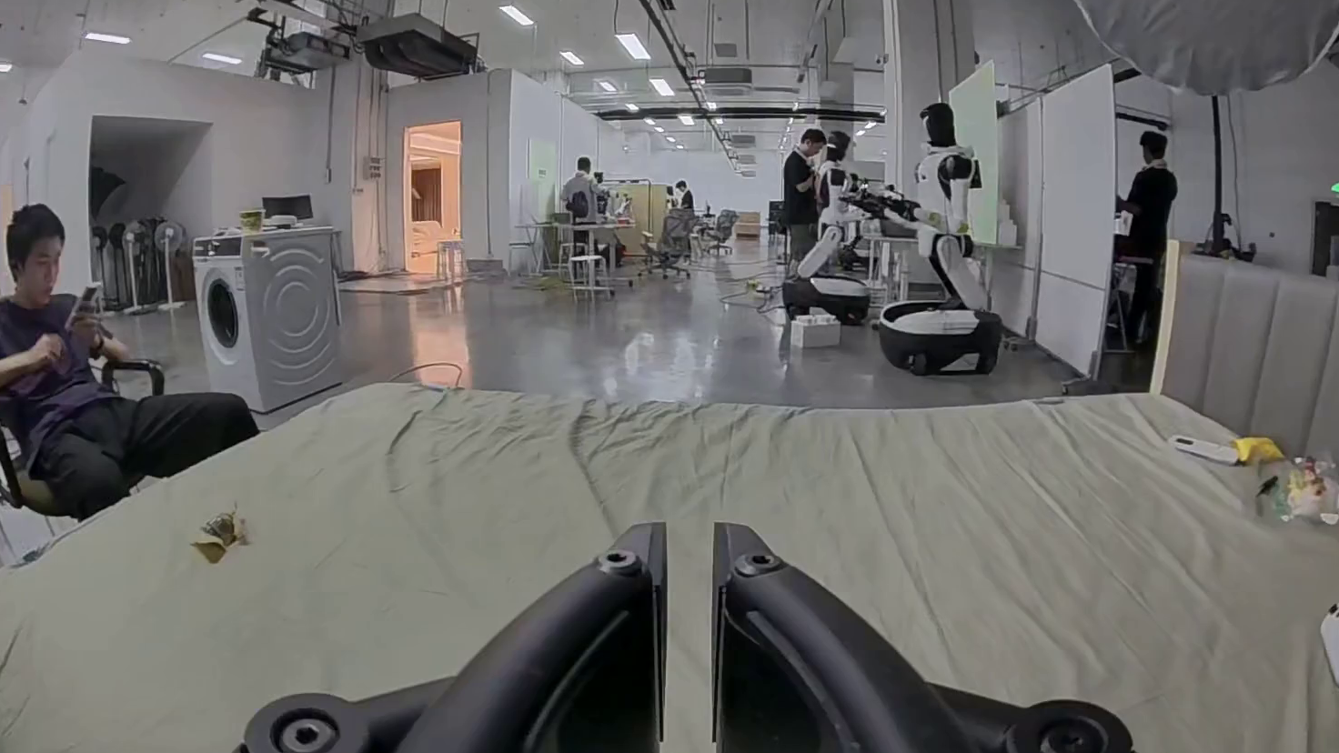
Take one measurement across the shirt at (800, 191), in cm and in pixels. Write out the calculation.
True span ≈ 65.9 cm
Edges: (800, 152), (800, 224)
Span in pixels = 224 - 152 = 72 px
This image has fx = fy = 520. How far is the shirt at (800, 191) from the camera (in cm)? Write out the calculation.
Depth = focal length · true span / span in pixels = 520 · 65.9 / 72 = 475.9 cm
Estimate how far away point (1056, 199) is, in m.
2.78
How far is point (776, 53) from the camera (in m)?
7.71
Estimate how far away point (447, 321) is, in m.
4.30
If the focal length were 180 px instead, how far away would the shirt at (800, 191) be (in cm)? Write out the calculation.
Depth = focal length · true span / span in pixels = 180 · 65.9 / 72 = 164.8 cm
